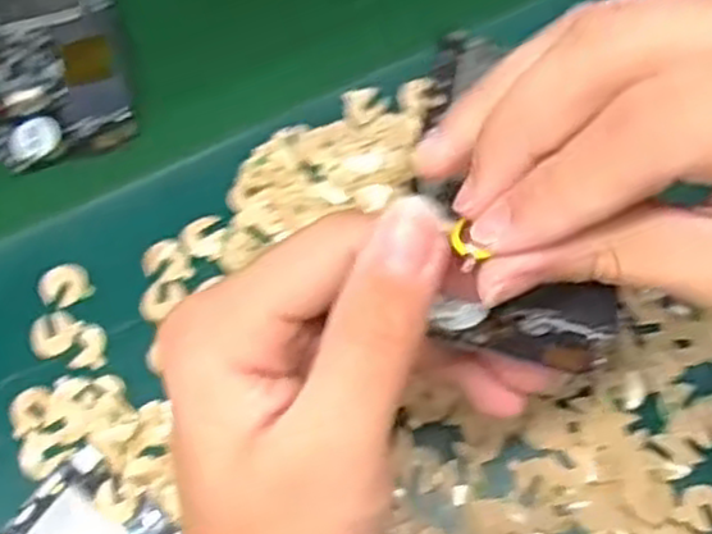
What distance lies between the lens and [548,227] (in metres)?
0.200

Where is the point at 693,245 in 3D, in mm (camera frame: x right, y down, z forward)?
(78, -4, 212)

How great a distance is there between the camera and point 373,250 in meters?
0.220

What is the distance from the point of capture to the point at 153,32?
467 mm

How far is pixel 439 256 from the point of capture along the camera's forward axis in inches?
8.56

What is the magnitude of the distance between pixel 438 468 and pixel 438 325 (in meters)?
0.121

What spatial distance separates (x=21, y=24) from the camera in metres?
0.430

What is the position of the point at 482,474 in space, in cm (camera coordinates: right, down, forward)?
(4.8, 8.1, 34.4)

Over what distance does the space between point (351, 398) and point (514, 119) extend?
0.075 m

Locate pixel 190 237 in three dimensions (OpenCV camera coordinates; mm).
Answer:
(-71, -11, 383)

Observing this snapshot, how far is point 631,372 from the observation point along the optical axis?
35.5 cm

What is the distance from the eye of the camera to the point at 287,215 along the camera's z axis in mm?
383

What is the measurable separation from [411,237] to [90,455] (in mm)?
194

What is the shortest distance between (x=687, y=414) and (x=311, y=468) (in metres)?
0.197

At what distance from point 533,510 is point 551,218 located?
0.173m

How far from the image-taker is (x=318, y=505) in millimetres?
213

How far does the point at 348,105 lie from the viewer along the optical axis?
1.309 ft

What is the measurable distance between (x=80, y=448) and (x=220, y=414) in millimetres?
153
